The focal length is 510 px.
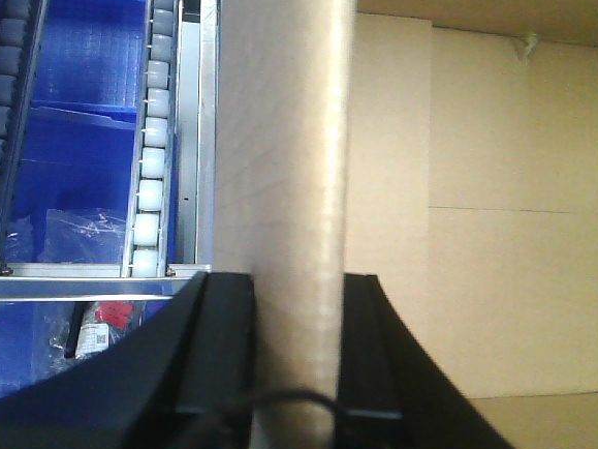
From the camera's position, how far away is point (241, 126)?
127mm

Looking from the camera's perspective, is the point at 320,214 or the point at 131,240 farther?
the point at 131,240

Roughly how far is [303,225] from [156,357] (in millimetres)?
31

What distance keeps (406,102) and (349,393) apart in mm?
297

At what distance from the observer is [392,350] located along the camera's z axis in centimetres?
9.0

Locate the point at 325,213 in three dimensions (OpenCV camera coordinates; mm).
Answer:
(4, -2, 81)

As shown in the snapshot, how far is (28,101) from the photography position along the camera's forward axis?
0.520 m

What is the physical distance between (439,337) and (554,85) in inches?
8.17

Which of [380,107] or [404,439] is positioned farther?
[380,107]

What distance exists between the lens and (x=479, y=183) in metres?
0.368

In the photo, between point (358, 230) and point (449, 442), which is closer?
point (449, 442)

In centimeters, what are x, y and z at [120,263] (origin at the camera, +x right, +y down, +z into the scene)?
(-16.9, 3.7, 47.9)

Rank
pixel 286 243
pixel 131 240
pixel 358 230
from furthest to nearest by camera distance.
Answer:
pixel 131 240 → pixel 358 230 → pixel 286 243

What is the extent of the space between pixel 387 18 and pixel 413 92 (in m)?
0.054

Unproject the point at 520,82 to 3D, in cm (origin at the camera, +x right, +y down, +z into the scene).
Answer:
(16.2, -10.5, 38.0)

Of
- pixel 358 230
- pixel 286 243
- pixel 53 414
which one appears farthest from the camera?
pixel 358 230

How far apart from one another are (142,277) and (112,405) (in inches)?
17.07

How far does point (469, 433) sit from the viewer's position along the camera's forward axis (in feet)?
0.233

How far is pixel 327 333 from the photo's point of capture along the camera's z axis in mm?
82

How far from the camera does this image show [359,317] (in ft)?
0.319

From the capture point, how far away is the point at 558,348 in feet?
1.244

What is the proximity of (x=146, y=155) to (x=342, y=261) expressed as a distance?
484 mm

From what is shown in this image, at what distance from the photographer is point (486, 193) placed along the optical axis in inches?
14.54
